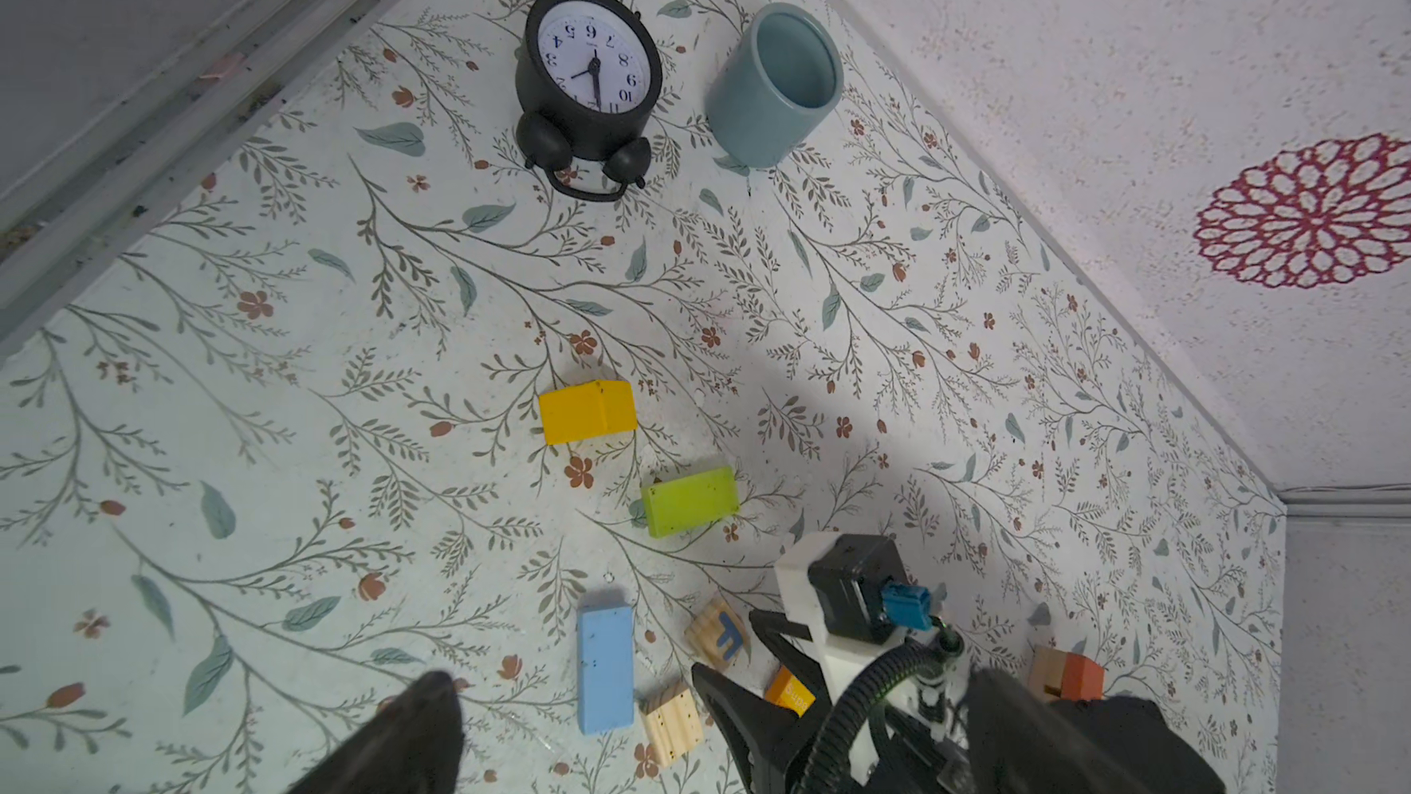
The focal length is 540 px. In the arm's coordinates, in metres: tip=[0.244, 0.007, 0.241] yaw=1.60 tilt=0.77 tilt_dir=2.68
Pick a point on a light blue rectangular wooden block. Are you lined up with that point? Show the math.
Light blue rectangular wooden block: pixel (603, 624)
Going straight down, the gripper lands at: (538, 571)
Error right in the image ≈ 0.034 m
Error up in the image ≈ -0.028 m
Image right, in the arm's axes = (cos(yaw), sin(yaw)) = (cos(1.60), sin(1.60)) = (-0.029, 1.000)
Image up, in the arm's axes = (-sin(yaw), cos(yaw)) = (-1.000, -0.029)
Move = error right × image right + error up × image up = 0.034 × (-0.029, 1.000) + (-0.028) × (-1.000, -0.029) = (0.027, 0.035) m
Goal = tip + move = (0.244, 0.007) + (0.027, 0.035) = (0.271, 0.042) m
Distance to move = √(0.027² + 0.035²) = 0.044 m
Lined up (within 0.02 m)? 0.044 ≥ 0.02, so no
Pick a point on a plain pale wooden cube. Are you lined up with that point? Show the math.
Plain pale wooden cube: pixel (672, 724)
Going straight down, the gripper lands at: (538, 571)
Error right in the image ≈ 0.078 m
Error up in the image ≈ -0.083 m
Image right, in the arm's axes = (cos(yaw), sin(yaw)) = (cos(1.60), sin(1.60)) = (-0.029, 1.000)
Image up, in the arm's axes = (-sin(yaw), cos(yaw)) = (-1.000, -0.029)
Move = error right × image right + error up × image up = 0.078 × (-0.029, 1.000) + (-0.083) × (-1.000, -0.029) = (0.081, 0.080) m
Goal = tip + move = (0.244, 0.007) + (0.081, 0.080) = (0.325, 0.087) m
Distance to move = √(0.081² + 0.080²) = 0.114 m
Lined up (within 0.02 m)? 0.114 ≥ 0.02, so no
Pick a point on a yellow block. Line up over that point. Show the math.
Yellow block: pixel (587, 411)
Going straight down, the gripper lands at: (538, 571)
Error right in the image ≈ 0.018 m
Error up in the image ≈ 0.084 m
Image right, in the arm's axes = (cos(yaw), sin(yaw)) = (cos(1.60), sin(1.60)) = (-0.029, 1.000)
Image up, in the arm's axes = (-sin(yaw), cos(yaw)) = (-1.000, -0.029)
Move = error right × image right + error up × image up = 0.018 × (-0.029, 1.000) + 0.084 × (-1.000, -0.029) = (-0.085, 0.016) m
Goal = tip + move = (0.244, 0.007) + (-0.085, 0.016) = (0.159, 0.023) m
Distance to move = √((-0.085)² + 0.016²) = 0.086 m
Lined up before the move (within 0.02 m)? 0.086 ≥ 0.02, so no
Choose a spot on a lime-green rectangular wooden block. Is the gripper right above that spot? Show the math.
Lime-green rectangular wooden block: pixel (682, 505)
Going straight down, the gripper lands at: (538, 571)
Error right in the image ≈ 0.082 m
Error up in the image ≈ 0.035 m
Image right, in the arm's axes = (cos(yaw), sin(yaw)) = (cos(1.60), sin(1.60)) = (-0.029, 1.000)
Image up, in the arm's axes = (-sin(yaw), cos(yaw)) = (-1.000, -0.029)
Move = error right × image right + error up × image up = 0.082 × (-0.029, 1.000) + 0.035 × (-1.000, -0.029) = (-0.037, 0.081) m
Goal = tip + move = (0.244, 0.007) + (-0.037, 0.081) = (0.207, 0.088) m
Distance to move = √((-0.037)² + 0.081²) = 0.089 m
Lined up (within 0.02 m)? 0.089 ≥ 0.02, so no
